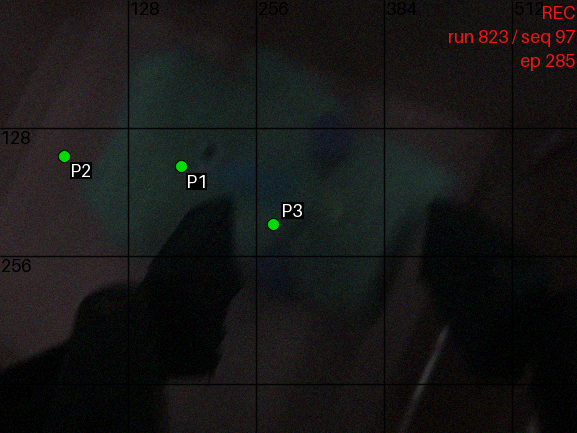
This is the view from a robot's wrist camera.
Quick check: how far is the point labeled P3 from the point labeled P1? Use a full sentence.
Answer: The vector from the point labeled P3 to the point labeled P1 has a length of 3.5 cm.
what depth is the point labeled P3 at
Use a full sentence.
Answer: The point labeled P3 appears at a camera distance of 12.3 cm.
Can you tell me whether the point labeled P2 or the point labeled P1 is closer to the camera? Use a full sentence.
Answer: Between the point labeled P2 and the point labeled P1, the one that comes first in depth is the point labeled P1.
